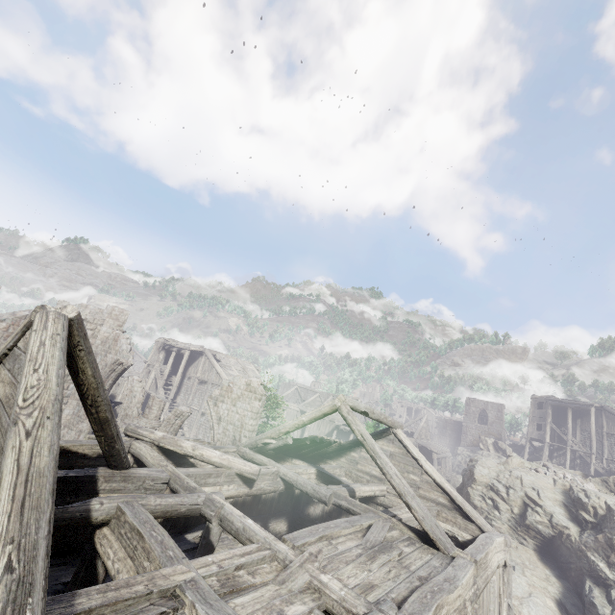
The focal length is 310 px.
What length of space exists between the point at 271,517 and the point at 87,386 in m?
12.8

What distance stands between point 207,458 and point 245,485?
1.59 m

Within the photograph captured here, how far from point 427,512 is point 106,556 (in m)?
7.76

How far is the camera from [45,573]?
102 inches

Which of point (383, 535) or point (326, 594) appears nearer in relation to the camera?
point (326, 594)

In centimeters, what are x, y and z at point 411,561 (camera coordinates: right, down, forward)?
(241, 587, 711)

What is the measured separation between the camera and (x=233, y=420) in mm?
15859

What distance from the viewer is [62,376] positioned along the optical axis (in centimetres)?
417

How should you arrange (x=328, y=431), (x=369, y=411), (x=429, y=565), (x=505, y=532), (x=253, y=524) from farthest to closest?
(x=328, y=431)
(x=505, y=532)
(x=369, y=411)
(x=429, y=565)
(x=253, y=524)

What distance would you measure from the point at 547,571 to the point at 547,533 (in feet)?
5.53

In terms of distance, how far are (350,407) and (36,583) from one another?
10.4m

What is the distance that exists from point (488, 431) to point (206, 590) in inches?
2406

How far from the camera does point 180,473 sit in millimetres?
8352

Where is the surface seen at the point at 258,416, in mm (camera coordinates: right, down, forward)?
(-2510, 5642, 15906)

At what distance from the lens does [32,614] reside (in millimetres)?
2322

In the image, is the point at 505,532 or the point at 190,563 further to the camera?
the point at 505,532

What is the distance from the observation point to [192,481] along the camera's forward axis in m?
7.98

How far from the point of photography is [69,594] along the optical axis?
3.63m

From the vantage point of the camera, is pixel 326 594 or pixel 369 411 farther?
pixel 369 411

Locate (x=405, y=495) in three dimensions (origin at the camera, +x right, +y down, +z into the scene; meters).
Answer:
(2.89, 5.51, 9.02)

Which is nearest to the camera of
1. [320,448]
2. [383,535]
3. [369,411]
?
[383,535]

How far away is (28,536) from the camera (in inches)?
104

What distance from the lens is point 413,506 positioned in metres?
8.78
